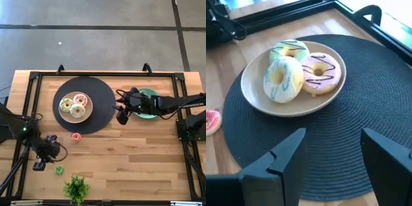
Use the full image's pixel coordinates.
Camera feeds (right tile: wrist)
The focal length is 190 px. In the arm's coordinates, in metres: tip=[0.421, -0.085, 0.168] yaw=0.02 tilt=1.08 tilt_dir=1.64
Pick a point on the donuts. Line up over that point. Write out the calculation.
Donuts: pixel (296, 69)
Where the gripper would land: (341, 204)
Error right in the picture ≈ -0.059 m
Error up in the picture ≈ 0.193 m
Picture right, in the arm's axes = (cos(yaw), sin(yaw)) = (cos(0.02), sin(0.02)) = (1.000, 0.020)
Picture up, in the arm's axes = (-sin(yaw), cos(yaw)) = (-0.020, 1.000)
Move = error right × picture right + error up × picture up = -0.059 × (1.000, 0.020) + 0.193 × (-0.020, 1.000) = (-0.063, 0.192) m
Target = tip + move = (0.421, -0.085) + (-0.063, 0.192) = (0.358, 0.107) m
Distance to move = √((-0.063)² + 0.192²) = 0.202 m
Already lined up (within 0.02 m)? 0.202 ≥ 0.02, so no
